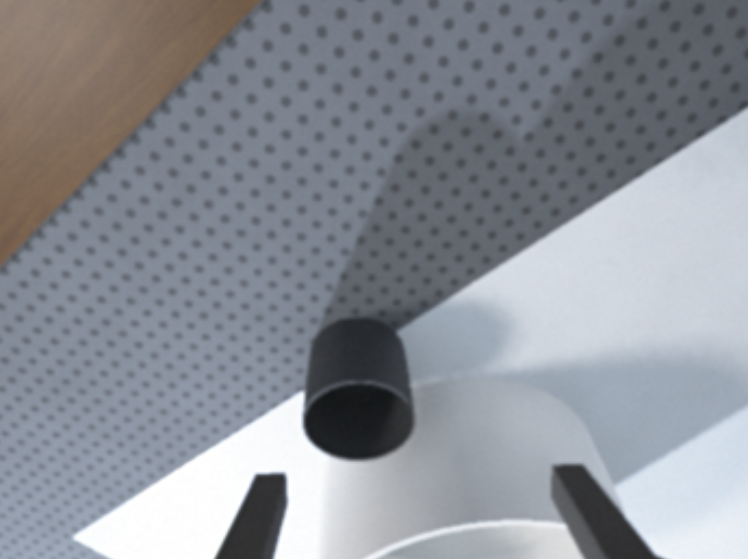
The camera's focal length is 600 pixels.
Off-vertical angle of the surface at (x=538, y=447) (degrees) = 1
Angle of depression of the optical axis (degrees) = 57
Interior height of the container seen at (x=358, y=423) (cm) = 4.4
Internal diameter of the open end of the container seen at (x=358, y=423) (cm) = 4.9
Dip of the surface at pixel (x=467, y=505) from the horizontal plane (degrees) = 90
